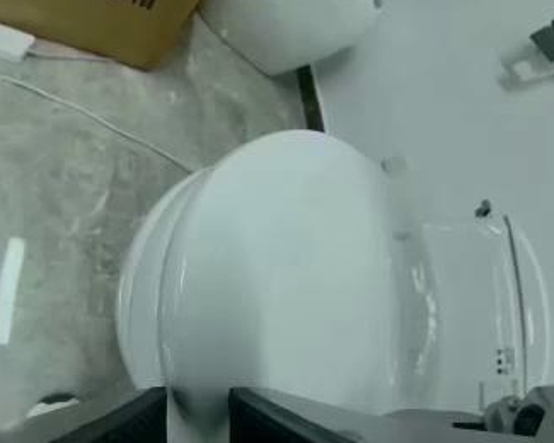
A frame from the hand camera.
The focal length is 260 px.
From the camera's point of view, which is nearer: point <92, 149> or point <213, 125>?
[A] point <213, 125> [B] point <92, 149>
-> B
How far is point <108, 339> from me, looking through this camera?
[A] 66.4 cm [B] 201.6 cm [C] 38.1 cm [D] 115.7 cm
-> C
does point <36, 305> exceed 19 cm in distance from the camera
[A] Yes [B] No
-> A
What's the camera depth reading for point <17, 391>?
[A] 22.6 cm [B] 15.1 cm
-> A
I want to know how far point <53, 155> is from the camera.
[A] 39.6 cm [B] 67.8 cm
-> A
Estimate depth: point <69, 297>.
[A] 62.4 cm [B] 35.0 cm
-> B
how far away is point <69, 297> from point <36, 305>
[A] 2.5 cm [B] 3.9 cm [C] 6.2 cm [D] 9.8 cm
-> C
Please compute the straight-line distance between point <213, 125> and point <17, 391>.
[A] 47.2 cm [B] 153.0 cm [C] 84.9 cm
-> C
